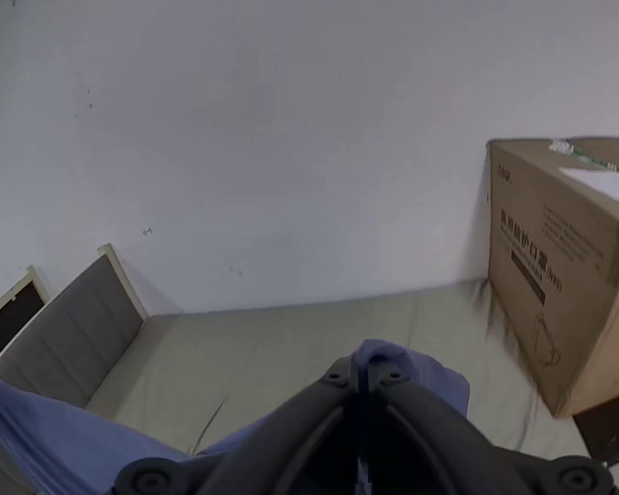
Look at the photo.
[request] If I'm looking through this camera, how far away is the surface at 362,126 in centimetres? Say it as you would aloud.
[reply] Eighty-one centimetres
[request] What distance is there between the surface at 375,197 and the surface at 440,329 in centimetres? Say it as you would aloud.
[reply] Forty-six centimetres
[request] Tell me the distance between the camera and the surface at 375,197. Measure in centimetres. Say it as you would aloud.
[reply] Ninety-one centimetres
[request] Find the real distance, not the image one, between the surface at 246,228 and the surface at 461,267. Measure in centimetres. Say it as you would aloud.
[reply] Seventy-seven centimetres
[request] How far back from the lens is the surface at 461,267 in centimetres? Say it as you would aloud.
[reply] Ninety-seven centimetres
